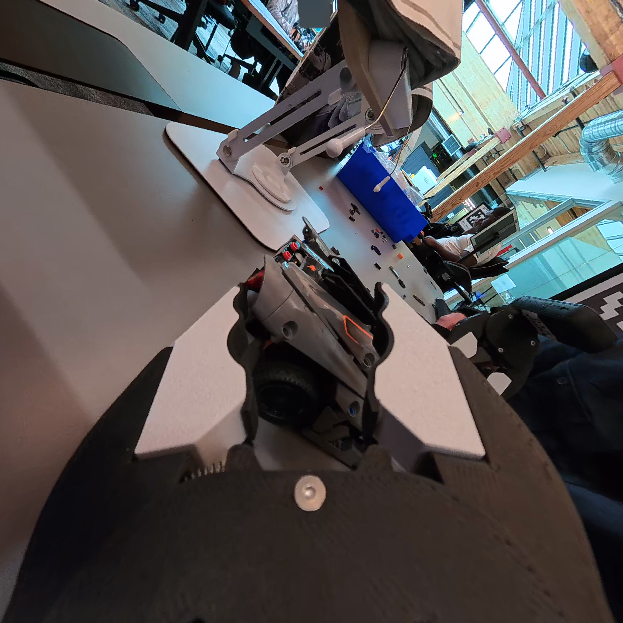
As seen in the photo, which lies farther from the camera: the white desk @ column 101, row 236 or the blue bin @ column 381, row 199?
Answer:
blue bin
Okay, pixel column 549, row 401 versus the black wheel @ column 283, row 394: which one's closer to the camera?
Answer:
black wheel @ column 283, row 394
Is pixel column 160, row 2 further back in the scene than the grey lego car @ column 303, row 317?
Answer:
yes
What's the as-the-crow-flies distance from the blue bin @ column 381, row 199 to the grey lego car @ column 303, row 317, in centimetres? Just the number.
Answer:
70.1
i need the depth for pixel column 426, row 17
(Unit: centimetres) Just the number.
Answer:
14.6
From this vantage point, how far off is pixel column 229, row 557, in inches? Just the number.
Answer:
1.6
